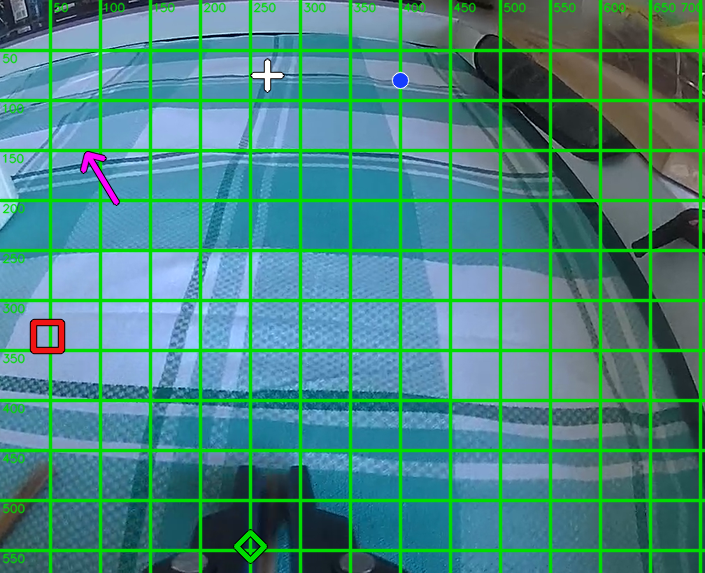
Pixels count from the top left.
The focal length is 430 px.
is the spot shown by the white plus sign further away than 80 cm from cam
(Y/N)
N.
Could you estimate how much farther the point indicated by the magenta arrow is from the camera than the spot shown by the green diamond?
17.4 cm.
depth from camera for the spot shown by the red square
14.1 cm.
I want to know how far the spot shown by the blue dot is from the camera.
39.1 cm.
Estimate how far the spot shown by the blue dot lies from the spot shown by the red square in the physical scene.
37.7 cm.
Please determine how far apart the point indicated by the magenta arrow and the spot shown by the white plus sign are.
19.0 cm.
